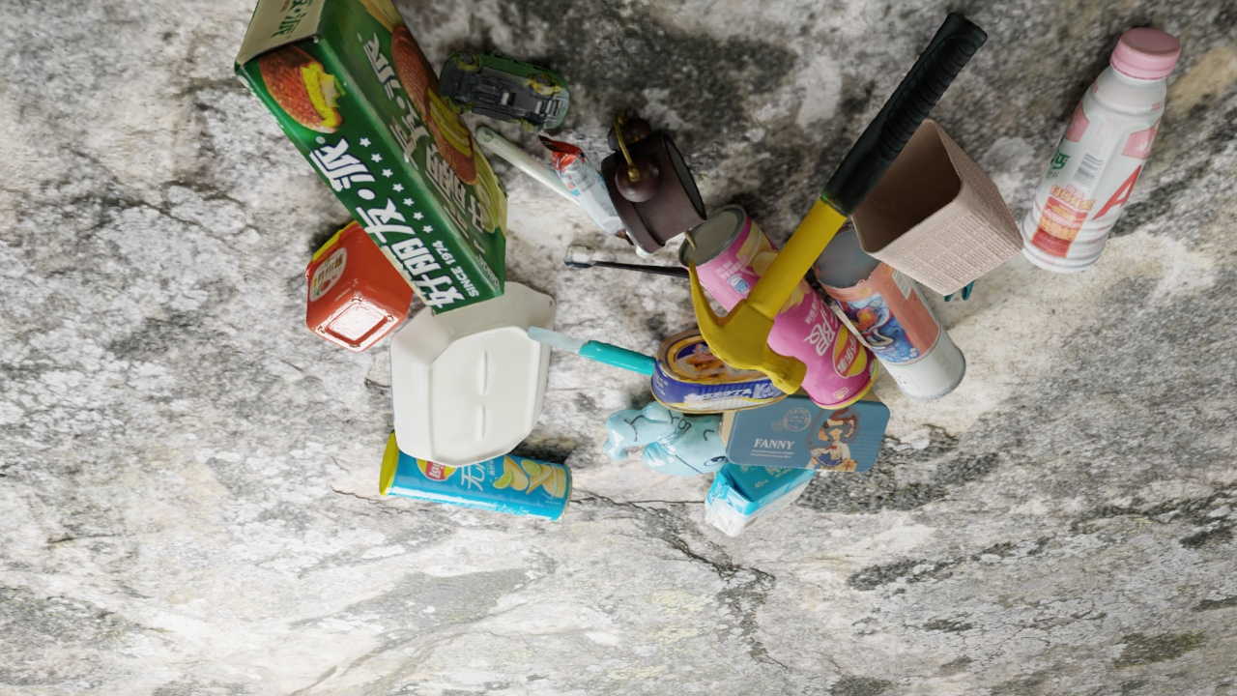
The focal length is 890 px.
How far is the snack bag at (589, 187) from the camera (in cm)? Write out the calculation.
Opposite edges: (548, 137), (626, 239)
Actual size across the line of sight ≈ 9.9 cm
Apparent size = √((626 - 548)² + (239 - 137)²) = 128 px
Distance = focal length × actual size / apparent size = 890 × 9.9 / 128 = 68.8 cm
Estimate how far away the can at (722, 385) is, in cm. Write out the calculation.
Opposite edges: (668, 337), (767, 404)
Actual size across the line of sight ≈ 11.7 cm
Apparent size = √((767 - 668)² + (404 - 337)²) = 120 px
Distance = focal length × actual size / apparent size = 890 × 11.7 / 120 = 86.8 cm
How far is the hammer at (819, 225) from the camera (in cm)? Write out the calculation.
Opposite edges: (956, 12), (764, 374)
Actual size across the line of sight ≈ 30.7 cm
Apparent size = √((956 - 764)² + (374 - 12)²) = 410 px
Distance = focal length × actual size / apparent size = 890 × 30.7 / 410 = 66.6 cm
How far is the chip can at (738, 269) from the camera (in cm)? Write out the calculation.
Opposite edges: (701, 224), (857, 400)
Actual size across the line of sight ≈ 20.7 cm
Apparent size = √((857 - 701)² + (400 - 224)²) = 235 px
Distance = focal length × actual size / apparent size = 890 × 20.7 / 235 = 78.4 cm
